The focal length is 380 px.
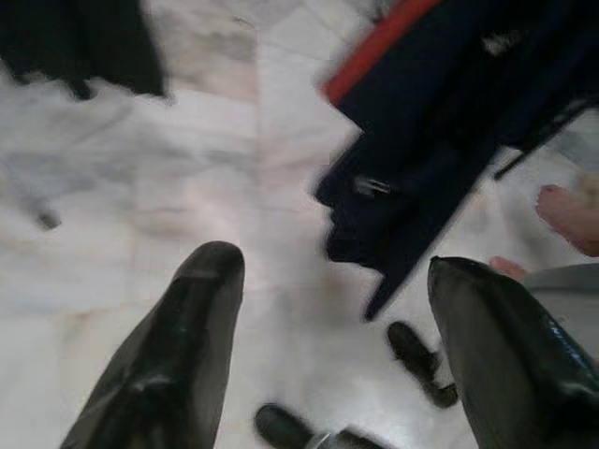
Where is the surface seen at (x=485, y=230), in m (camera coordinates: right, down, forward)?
(0.456, 0.018, 0.938)

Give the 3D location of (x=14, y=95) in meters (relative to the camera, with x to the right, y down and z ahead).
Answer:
(-0.653, -0.289, 0.854)

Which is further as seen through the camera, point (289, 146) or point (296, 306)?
point (289, 146)

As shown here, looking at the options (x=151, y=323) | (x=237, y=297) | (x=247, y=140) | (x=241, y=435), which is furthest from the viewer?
(x=247, y=140)

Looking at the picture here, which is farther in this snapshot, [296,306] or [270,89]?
[270,89]

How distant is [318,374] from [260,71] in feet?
2.479

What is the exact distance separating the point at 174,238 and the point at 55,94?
454 millimetres

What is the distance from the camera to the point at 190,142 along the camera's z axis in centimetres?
87.9

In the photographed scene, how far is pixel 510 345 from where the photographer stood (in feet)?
0.210

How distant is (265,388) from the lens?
26.96 inches

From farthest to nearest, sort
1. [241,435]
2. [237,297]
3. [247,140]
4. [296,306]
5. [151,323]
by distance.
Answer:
1. [247,140]
2. [296,306]
3. [241,435]
4. [237,297]
5. [151,323]

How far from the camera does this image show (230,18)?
105.2cm

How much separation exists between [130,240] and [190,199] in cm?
15.0

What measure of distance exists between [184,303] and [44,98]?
3.360ft

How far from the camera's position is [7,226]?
752 mm

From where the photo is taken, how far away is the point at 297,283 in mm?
809

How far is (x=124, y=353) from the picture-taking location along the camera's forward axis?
0.201 ft

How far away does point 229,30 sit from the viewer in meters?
1.032

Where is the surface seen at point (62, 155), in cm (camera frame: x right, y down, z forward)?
(-52.4, -14.8, 82.1)

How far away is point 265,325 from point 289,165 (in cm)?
38.0

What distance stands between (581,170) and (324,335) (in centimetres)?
93.0

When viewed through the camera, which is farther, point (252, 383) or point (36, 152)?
point (36, 152)

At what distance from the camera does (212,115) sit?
91.5cm
